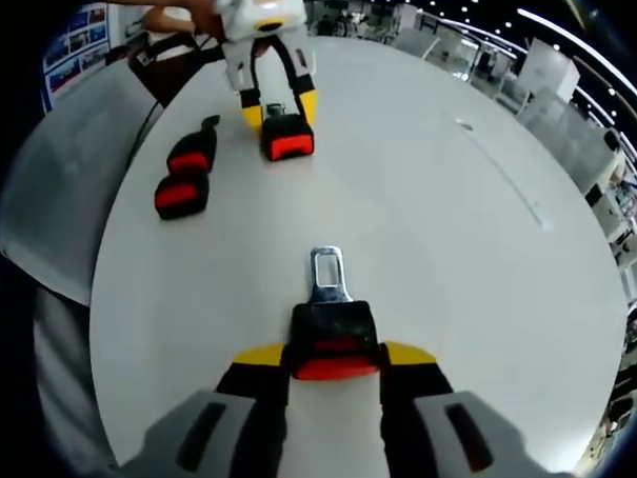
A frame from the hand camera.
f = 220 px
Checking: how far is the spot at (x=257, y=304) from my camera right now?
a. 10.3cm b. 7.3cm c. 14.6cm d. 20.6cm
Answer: c
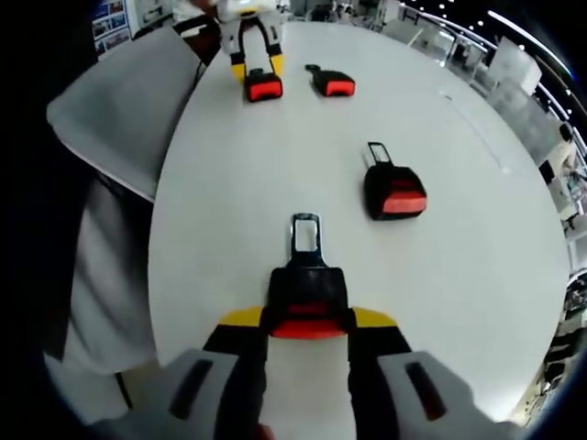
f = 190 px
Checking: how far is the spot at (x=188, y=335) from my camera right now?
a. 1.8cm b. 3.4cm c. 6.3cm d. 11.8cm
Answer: d
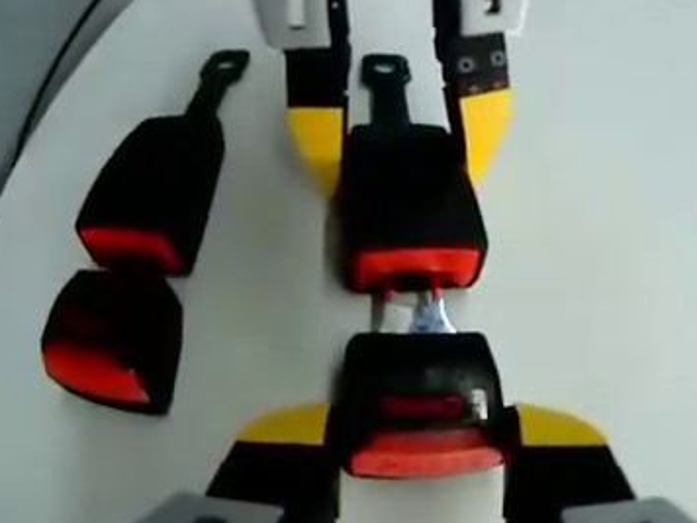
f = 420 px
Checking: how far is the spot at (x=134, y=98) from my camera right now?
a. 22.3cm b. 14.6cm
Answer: a
